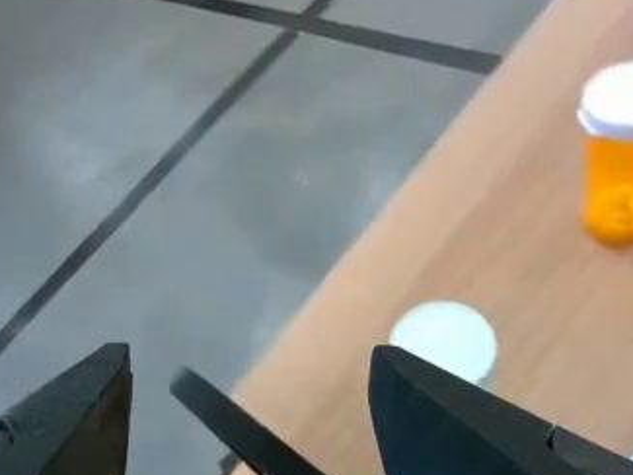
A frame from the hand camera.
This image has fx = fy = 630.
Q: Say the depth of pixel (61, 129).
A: Close to 2.14 m.
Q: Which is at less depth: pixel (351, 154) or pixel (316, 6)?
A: The closer one is pixel (351, 154).
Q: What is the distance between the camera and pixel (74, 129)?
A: Estimated at 2.11 m.
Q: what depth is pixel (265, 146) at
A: The camera is 1.77 m from pixel (265, 146).
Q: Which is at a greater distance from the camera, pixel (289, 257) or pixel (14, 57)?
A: That's pixel (14, 57).
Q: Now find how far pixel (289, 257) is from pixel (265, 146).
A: It comes to 0.40 m.
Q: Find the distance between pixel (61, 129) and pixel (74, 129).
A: It comes to 0.07 m.
